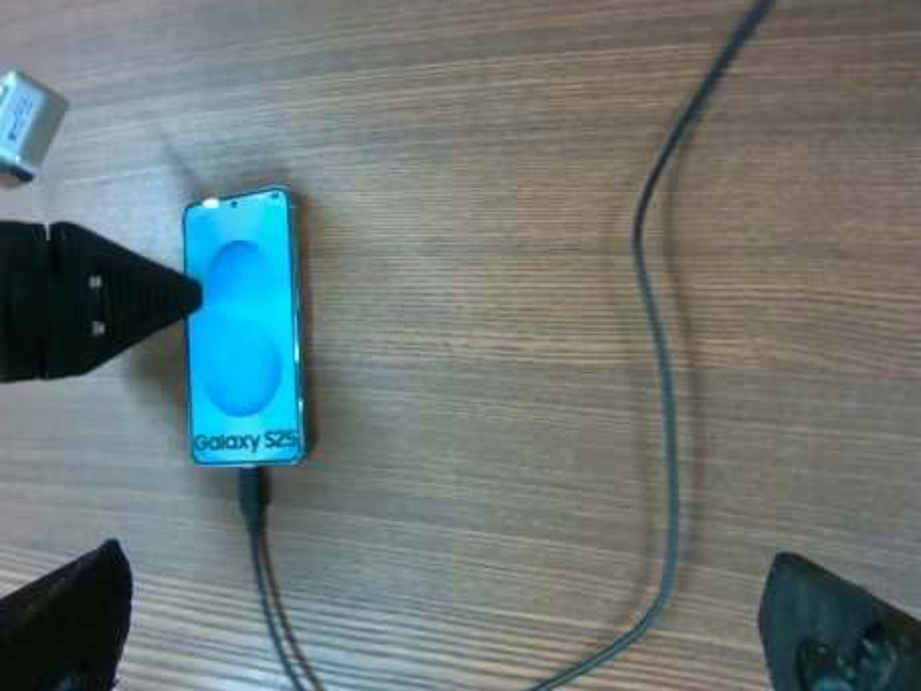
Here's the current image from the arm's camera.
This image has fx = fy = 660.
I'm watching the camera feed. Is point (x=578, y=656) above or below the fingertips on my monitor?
below
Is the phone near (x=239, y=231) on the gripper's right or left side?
left
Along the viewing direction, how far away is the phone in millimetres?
354
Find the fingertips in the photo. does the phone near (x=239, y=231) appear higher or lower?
higher
